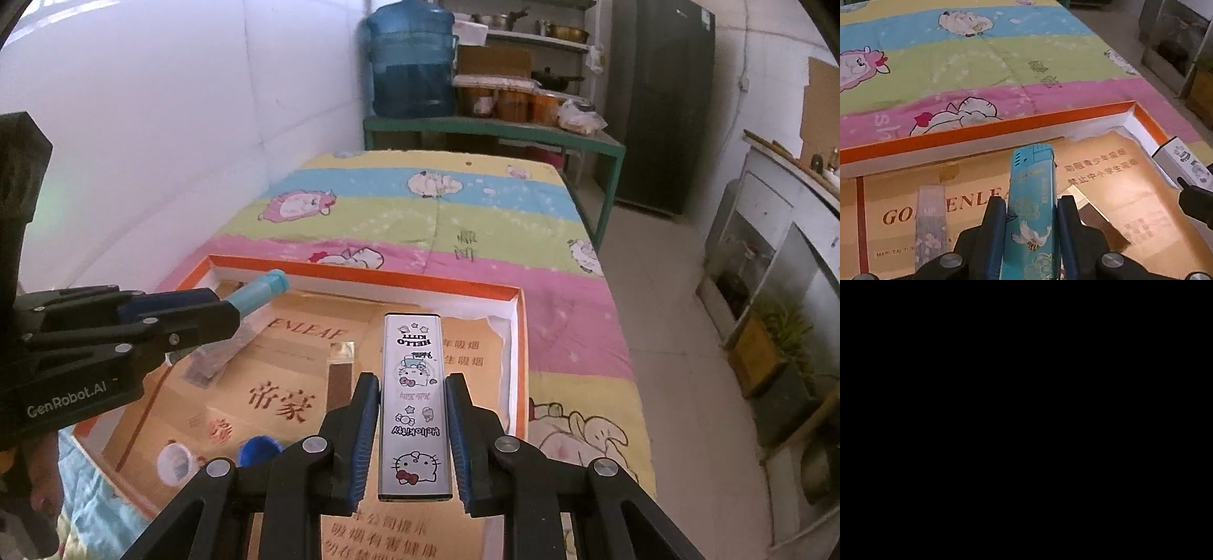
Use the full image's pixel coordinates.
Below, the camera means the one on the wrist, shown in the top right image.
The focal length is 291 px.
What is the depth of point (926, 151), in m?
0.213
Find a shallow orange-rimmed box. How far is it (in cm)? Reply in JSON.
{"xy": [960, 140], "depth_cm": 22.1}
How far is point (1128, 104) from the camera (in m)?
0.275
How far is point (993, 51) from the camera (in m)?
0.373
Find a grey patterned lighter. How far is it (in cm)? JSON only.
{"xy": [931, 227], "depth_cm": 16.2}
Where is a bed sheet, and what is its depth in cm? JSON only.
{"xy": [941, 49], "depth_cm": 35.9}
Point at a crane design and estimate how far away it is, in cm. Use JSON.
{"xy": [1031, 237], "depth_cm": 11.1}
